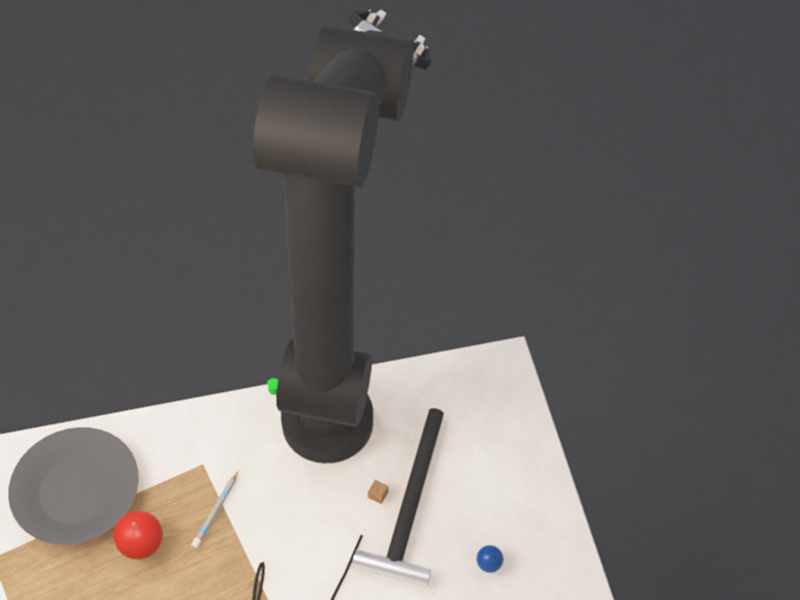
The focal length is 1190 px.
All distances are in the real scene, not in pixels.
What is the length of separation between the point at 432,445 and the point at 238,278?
1.402 meters

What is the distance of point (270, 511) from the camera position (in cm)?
177.0

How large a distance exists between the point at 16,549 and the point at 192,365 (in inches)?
48.90

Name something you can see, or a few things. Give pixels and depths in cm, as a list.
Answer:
- plate (73,485): 178.3 cm
- block (378,491): 176.6 cm

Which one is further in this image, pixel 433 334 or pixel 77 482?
pixel 433 334

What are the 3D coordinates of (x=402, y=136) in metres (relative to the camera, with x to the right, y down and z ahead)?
(0.007, -0.464, 3.390)

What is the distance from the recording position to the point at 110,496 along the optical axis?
177.4 cm

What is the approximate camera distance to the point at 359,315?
3.047 m

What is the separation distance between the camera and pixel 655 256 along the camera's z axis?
10.397 feet

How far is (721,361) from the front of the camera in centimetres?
299.0

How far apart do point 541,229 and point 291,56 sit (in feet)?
3.119

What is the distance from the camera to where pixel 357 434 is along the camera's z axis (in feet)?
5.923

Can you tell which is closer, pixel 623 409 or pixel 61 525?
pixel 61 525

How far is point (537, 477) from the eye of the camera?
1.809 m

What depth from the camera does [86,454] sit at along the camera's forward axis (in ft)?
5.939

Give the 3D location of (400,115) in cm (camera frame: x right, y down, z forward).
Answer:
(0.1, -24.8, 160.2)

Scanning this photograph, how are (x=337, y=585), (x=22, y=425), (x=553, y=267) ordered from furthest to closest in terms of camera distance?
(x=553, y=267) → (x=22, y=425) → (x=337, y=585)

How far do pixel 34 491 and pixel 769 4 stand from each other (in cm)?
285.3
